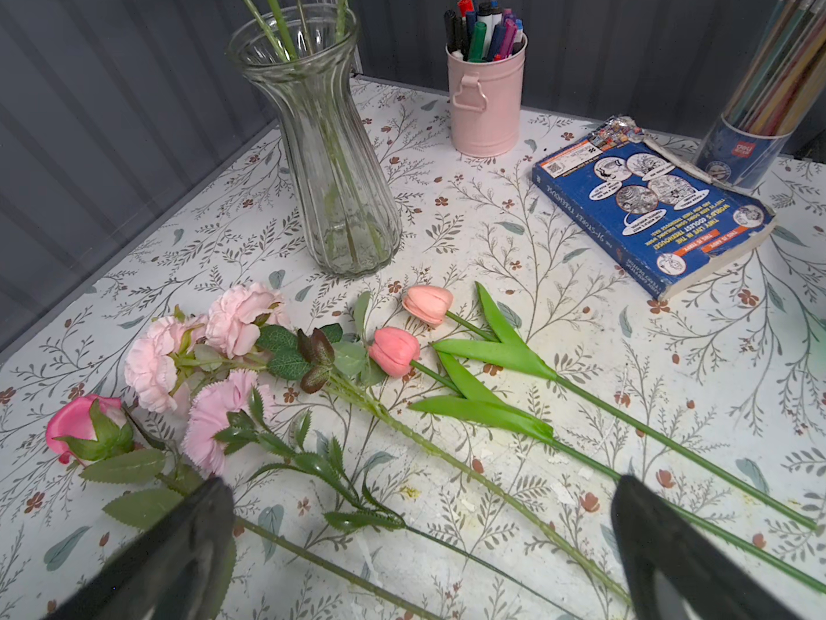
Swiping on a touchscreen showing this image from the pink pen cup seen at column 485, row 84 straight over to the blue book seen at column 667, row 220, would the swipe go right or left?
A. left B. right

B

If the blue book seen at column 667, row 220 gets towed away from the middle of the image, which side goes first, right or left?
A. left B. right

B

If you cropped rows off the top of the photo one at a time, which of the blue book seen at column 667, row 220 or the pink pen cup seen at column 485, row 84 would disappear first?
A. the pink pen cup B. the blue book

A

